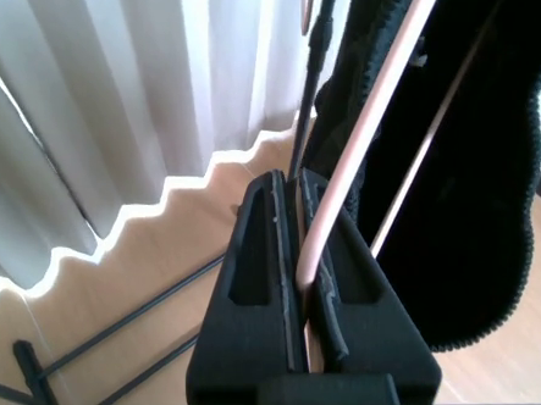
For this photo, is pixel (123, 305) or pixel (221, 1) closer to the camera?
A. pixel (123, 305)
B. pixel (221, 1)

B

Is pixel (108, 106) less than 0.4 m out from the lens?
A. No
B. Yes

A

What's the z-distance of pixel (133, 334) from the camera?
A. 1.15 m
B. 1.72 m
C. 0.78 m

A

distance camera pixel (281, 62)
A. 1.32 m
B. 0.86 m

A

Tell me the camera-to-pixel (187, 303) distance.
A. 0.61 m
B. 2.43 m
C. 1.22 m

C

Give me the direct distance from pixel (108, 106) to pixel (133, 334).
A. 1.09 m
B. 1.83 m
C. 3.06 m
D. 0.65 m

D

